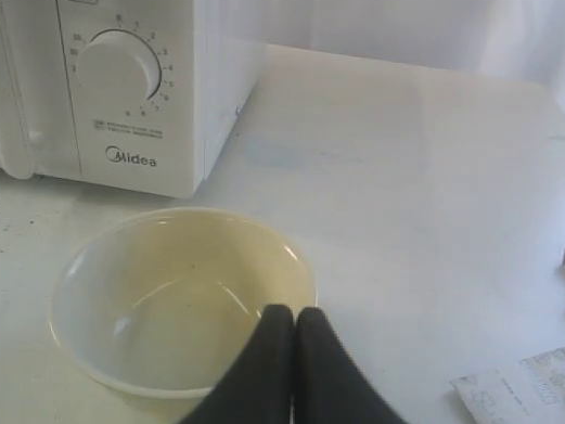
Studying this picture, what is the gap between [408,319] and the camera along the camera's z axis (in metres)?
0.348

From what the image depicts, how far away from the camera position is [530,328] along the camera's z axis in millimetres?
351

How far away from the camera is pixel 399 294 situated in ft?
1.197

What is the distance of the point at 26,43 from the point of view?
1.076 ft

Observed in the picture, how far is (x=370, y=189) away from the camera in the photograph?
462 mm

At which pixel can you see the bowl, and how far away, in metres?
(178, 304), 0.329 metres

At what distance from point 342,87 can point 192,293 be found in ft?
1.218

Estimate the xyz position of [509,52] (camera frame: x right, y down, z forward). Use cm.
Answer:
(31.5, -22.1, 73.8)

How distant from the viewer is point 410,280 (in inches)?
14.82

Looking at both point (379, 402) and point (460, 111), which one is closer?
point (379, 402)

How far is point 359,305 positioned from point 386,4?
526mm

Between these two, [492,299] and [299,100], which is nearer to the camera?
[492,299]

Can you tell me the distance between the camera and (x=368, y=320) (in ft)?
1.128

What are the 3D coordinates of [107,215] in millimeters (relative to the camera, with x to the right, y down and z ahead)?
(-130, 2, 402)

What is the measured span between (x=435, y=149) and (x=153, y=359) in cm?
35.2

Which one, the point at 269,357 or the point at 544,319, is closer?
the point at 269,357

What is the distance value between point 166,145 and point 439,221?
22.5 cm

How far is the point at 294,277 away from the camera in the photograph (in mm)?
299
